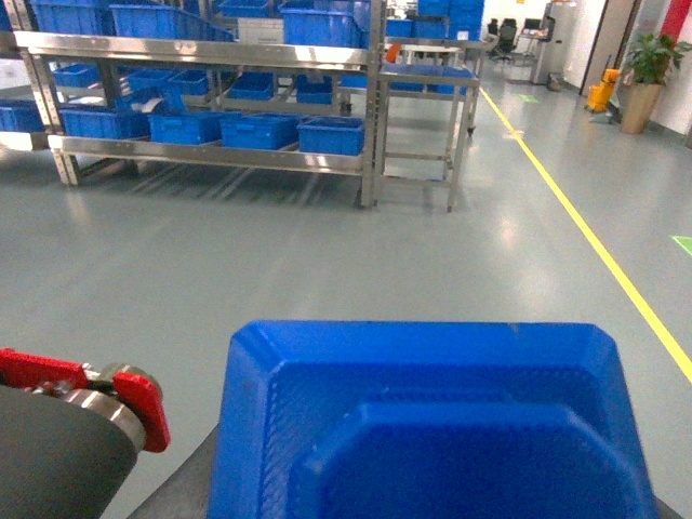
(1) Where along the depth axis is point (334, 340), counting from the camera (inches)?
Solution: 3.1in
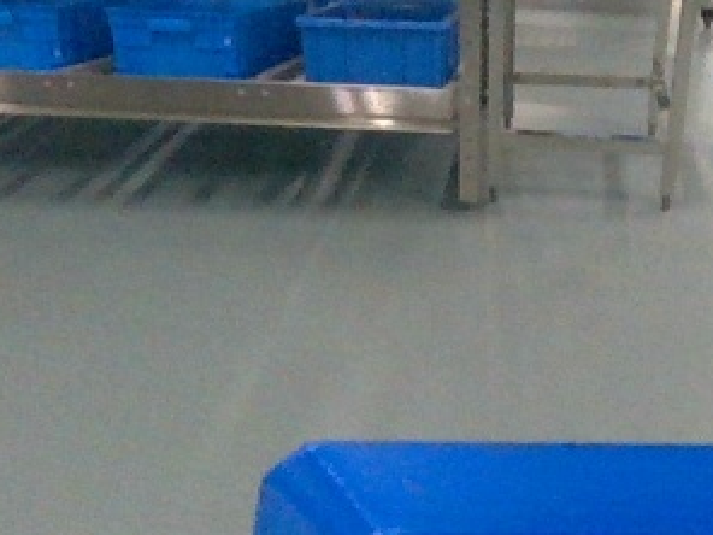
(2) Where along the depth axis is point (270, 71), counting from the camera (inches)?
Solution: 99.6in
